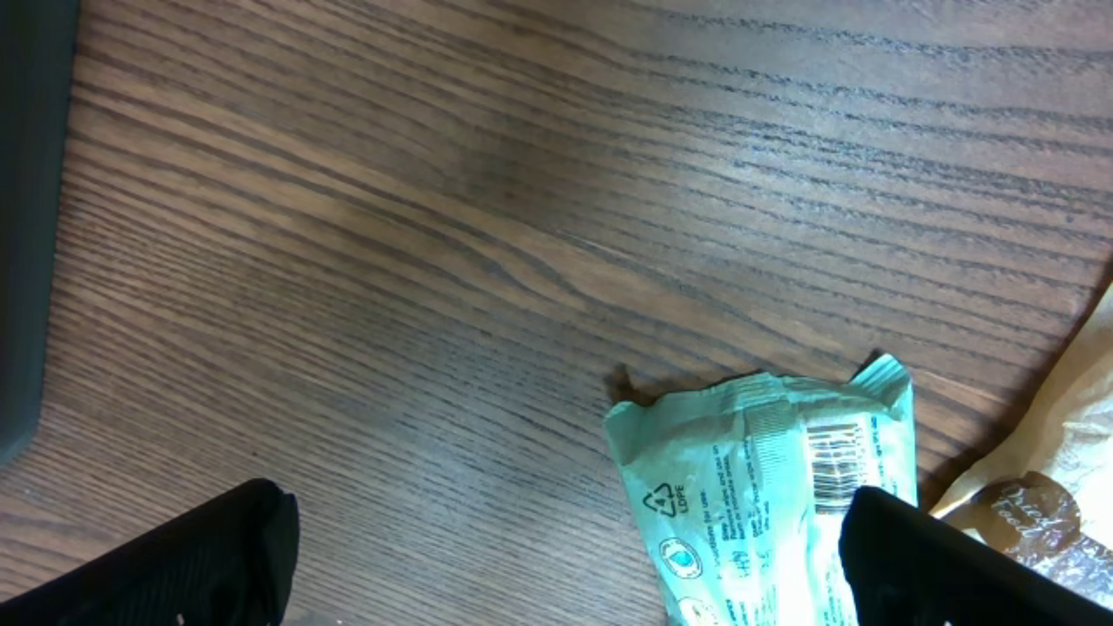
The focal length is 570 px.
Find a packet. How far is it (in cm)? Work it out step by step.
Position in the image: (748, 458)
Edge pixels: (636, 524), (913, 483)
Apparent size = √((913 - 636)² + (524 - 483)²) = 280 px
True size ≈ 7.4 cm
Distance = focal length × true size / apparent size = 570 × 7.4 / 280 = 15.1 cm
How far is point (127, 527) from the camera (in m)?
0.208
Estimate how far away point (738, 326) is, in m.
0.161
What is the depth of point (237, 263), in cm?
17.2
